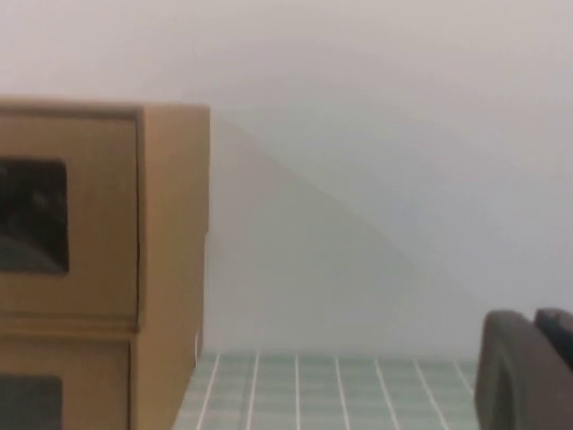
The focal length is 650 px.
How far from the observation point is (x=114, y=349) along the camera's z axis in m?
0.440

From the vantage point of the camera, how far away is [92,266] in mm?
430

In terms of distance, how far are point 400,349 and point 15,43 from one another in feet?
1.845

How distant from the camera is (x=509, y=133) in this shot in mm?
731

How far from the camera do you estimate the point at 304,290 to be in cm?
77.2

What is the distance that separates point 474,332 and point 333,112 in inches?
12.23

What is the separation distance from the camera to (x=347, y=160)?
0.740 metres

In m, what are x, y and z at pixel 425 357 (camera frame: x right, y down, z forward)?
(0.168, 0.172, 0.783)

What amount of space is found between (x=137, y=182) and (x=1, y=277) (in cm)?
11.2

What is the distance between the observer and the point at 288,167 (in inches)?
29.25

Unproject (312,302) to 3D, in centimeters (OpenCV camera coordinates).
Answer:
(3.2, 10.5, 77.5)

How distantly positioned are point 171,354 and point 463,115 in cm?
40.9

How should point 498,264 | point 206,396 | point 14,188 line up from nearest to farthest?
point 14,188
point 206,396
point 498,264

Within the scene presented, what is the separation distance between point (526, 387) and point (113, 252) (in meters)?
0.373

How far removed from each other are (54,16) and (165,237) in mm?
359

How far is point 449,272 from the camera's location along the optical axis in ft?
2.504

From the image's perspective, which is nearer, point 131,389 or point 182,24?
point 131,389

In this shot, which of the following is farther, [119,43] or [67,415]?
[119,43]

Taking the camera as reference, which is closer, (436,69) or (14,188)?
(14,188)

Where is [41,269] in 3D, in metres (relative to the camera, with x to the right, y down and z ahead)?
(-0.162, 0.037, 0.432)

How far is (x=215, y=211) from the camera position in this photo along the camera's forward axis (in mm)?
756

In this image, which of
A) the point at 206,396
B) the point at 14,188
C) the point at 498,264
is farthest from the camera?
the point at 498,264

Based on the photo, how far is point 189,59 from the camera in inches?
28.46
